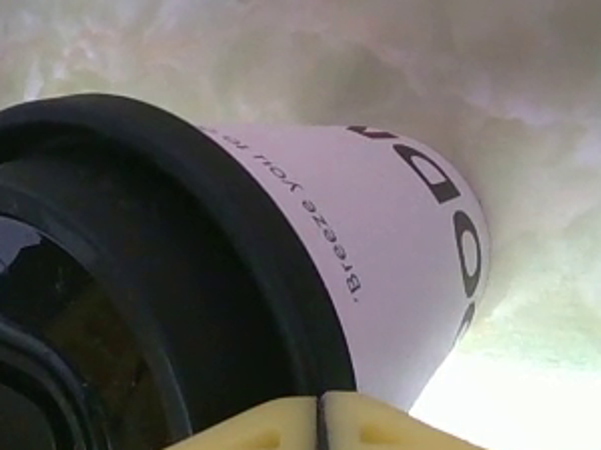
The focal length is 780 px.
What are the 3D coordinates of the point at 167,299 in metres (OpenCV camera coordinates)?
(-0.016, 0.009, 0.096)

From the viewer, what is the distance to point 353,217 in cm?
12.3

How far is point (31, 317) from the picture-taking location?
0.356 feet

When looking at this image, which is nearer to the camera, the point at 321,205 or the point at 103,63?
the point at 321,205

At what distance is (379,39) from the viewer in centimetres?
20.3

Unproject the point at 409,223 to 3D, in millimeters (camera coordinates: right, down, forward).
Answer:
(20, -1, 142)

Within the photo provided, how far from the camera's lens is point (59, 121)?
0.11 metres

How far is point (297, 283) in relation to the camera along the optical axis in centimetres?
10.1

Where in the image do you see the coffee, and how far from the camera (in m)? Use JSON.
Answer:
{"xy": [341, 229], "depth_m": 0.117}

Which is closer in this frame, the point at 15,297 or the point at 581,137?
the point at 15,297

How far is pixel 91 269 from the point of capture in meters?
0.10

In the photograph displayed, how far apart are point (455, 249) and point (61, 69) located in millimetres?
165

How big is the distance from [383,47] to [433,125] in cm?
2.5

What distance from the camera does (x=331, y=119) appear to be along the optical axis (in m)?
0.21

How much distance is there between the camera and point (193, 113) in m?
0.24

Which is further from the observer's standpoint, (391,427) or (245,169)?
(245,169)

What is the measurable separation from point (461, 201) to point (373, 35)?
0.175 feet

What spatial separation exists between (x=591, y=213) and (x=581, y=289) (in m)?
0.02
